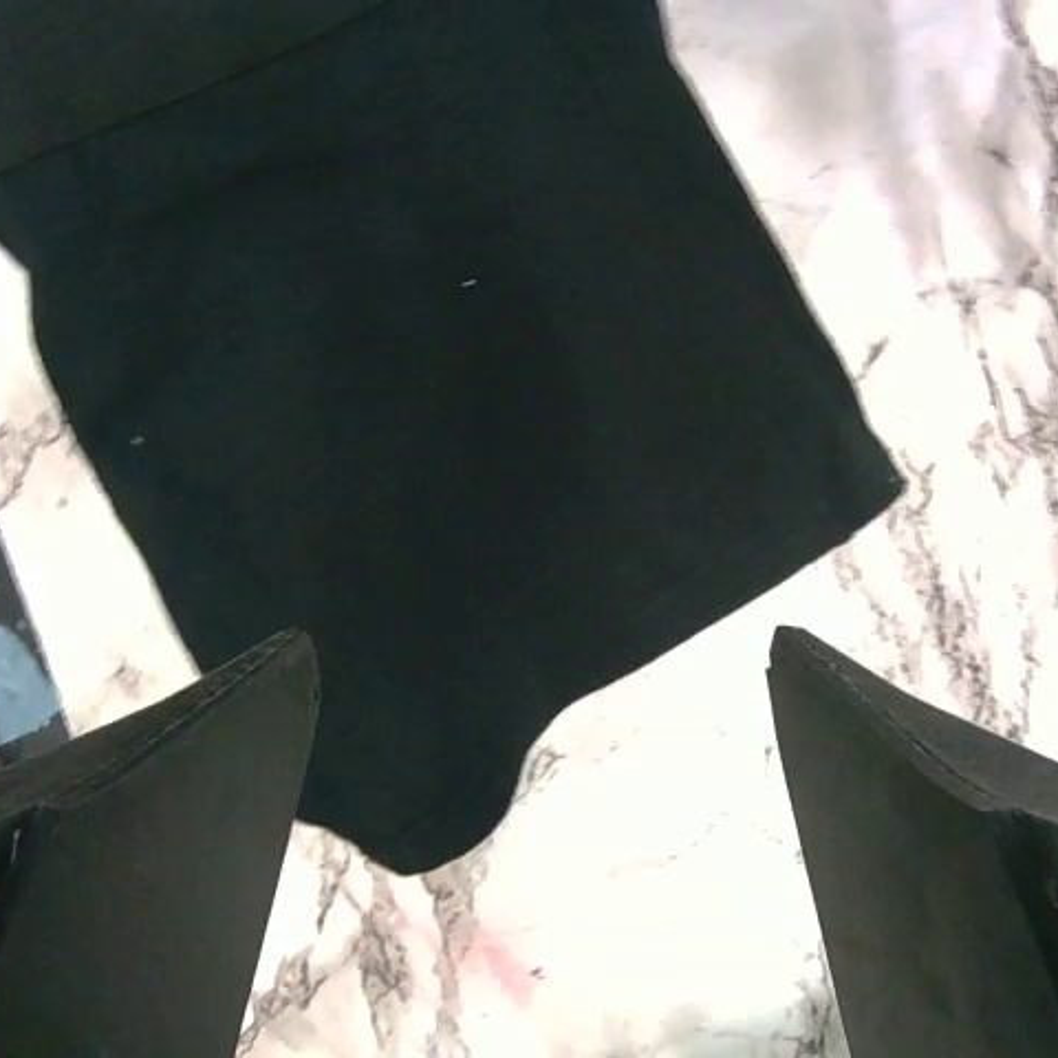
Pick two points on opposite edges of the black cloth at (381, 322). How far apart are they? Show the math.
Physical size ≈ 18.0 cm
Endpoints: (98, 470), (718, 148)
Size in pixels = √((718 − 98)² + (470 − 148)²) = 699 px
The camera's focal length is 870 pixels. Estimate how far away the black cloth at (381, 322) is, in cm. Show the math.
Distance = focal length × physical size / size in pixels = 870 × 18.0 / 699 = 22.4 cm
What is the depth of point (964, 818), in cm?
7.3
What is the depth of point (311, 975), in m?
0.26
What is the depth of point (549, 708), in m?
0.24
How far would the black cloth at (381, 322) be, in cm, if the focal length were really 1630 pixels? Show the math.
Distance = focal length × physical size / size in pixels = 1630 × 18.0 / 699 = 42.0 cm
